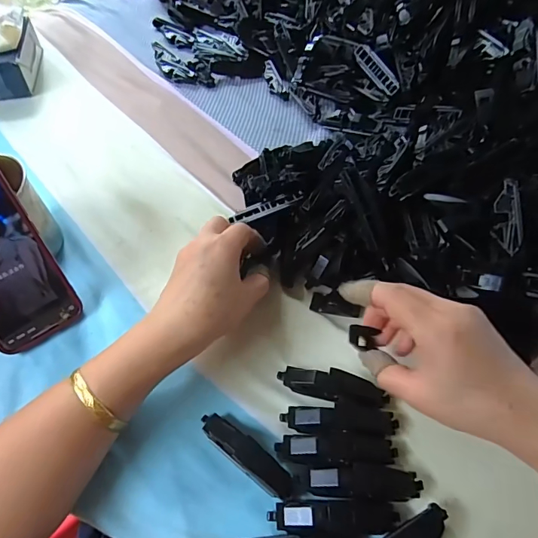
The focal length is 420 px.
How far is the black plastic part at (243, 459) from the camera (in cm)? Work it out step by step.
Edge pixels: (205, 415), (291, 495)
True size ≈ 8.2 cm
Size in the image = √((291 − 205)² + (495 − 415)²) = 117 px
Distance = focal length × true size ÷ size in the image = 420 × 8.2 ÷ 117 = 29.4 cm
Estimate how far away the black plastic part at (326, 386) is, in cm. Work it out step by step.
Edge pixels: (277, 377), (385, 392)
True size ≈ 8.3 cm
Size in the image = √((385 − 277)² + (392 − 377)²) = 109 px
Distance = focal length × true size ÷ size in the image = 420 × 8.3 ÷ 109 = 32.0 cm
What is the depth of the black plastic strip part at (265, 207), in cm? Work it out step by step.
Edge pixels: (228, 222), (301, 195)
True size ≈ 7.2 cm
Size in the image = √((301 − 228)² + (222 − 195)²) = 78 px
Distance = focal length × true size ÷ size in the image = 420 × 7.2 ÷ 78 = 38.8 cm
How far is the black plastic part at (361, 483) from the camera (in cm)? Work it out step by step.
Edge pixels: (299, 477), (423, 486)
True size ≈ 8.2 cm
Size in the image = √((423 − 299)² + (486 − 477)²) = 124 px
Distance = focal length × true size ÷ size in the image = 420 × 8.2 ÷ 124 = 27.8 cm
